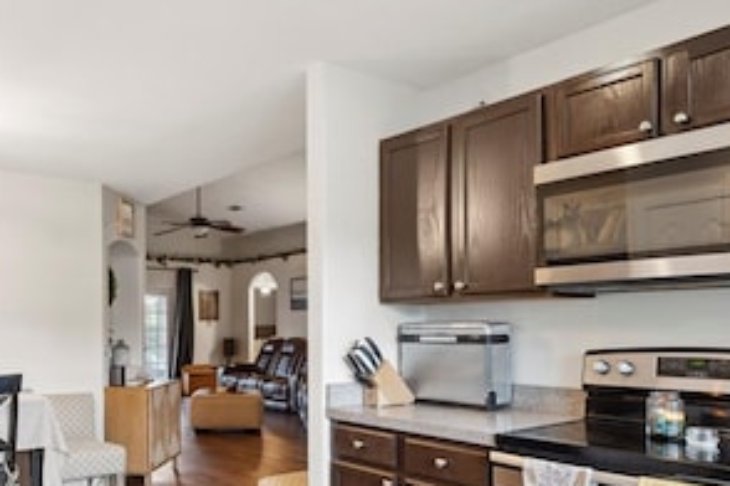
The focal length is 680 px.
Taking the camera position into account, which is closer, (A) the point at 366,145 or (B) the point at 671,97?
(B) the point at 671,97

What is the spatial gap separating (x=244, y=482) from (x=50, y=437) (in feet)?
7.83

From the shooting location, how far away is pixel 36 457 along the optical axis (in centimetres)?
318

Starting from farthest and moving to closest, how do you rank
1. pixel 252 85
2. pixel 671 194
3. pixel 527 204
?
1. pixel 252 85
2. pixel 527 204
3. pixel 671 194

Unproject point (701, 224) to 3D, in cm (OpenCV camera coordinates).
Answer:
(101, -4, 236)

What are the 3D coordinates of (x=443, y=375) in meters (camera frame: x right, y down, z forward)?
(0.33, 0.61, 3.13)

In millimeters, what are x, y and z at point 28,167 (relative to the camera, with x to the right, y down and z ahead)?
(-2467, -558, 4689)

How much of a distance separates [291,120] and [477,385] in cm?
187

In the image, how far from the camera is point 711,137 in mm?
2339

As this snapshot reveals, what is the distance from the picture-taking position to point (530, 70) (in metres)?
3.23

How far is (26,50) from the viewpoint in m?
2.78

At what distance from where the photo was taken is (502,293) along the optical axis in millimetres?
2908

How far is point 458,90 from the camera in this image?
11.5 feet

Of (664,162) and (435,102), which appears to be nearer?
(664,162)

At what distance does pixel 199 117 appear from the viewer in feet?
12.6

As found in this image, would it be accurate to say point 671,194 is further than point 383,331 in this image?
No

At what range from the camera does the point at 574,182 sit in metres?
2.65

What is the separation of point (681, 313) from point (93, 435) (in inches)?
164

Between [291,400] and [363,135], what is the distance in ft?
19.9

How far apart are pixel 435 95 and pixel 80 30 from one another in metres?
1.74

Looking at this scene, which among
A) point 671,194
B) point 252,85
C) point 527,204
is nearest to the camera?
point 671,194

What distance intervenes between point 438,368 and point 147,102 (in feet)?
6.60

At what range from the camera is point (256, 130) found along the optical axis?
4.14 metres
